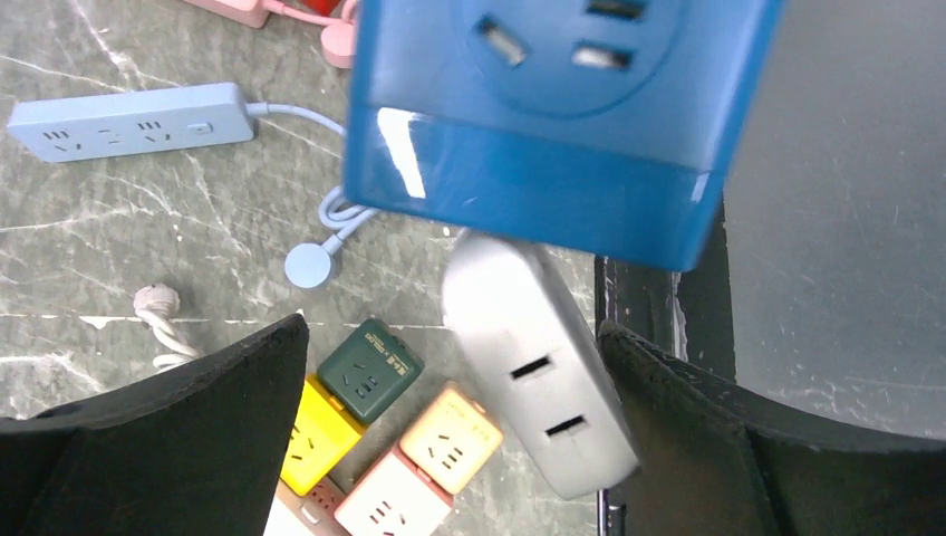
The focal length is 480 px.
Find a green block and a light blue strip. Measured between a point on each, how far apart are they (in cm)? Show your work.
Green block: pixel (369, 374), depth ≈ 34.7 cm
Light blue strip: pixel (127, 122), depth ≈ 37.8 cm
Gap in the image plane ≈ 27.7 cm
Depth gap = 37.8 - 34.7 = 3.1 cm
Distance = √(gap in the image plane² + depth gap²) = √(27.7² + 3.1²) = 27.9 cm
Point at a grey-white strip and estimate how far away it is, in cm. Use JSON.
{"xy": [537, 370], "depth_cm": 8.1}
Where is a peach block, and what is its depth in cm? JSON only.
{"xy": [452, 441], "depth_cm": 34.3}
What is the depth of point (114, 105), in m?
0.375
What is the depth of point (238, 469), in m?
0.105
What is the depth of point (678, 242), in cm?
7.2
